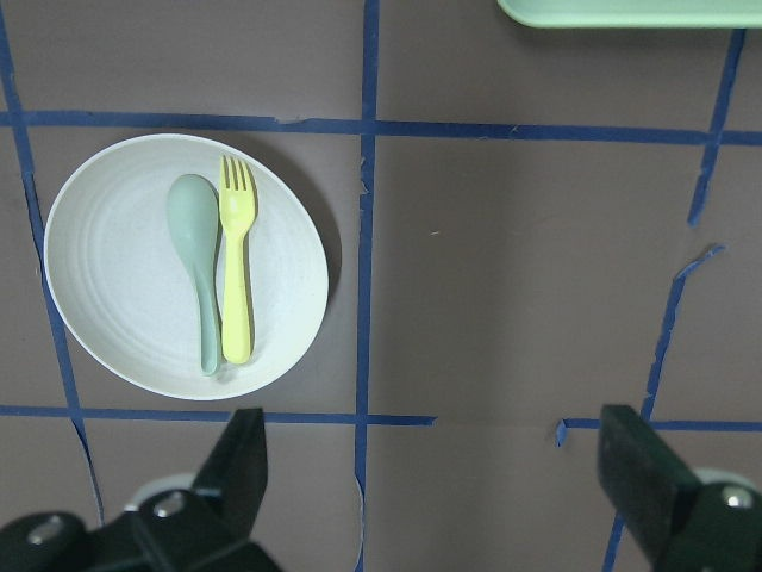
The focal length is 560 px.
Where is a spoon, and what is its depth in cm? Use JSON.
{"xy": [192, 201], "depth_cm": 38.9}
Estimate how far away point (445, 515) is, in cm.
50.6
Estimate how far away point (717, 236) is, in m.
0.411
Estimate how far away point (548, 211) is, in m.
0.403
